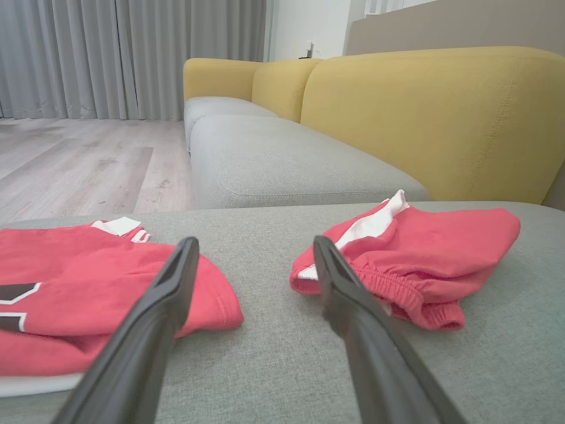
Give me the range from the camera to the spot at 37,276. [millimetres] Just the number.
193
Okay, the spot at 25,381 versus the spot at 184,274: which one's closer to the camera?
spot at 184,274
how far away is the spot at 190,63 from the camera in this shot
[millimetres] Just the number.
2555
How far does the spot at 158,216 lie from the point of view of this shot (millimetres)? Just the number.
382
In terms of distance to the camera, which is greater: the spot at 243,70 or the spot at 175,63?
spot at 175,63
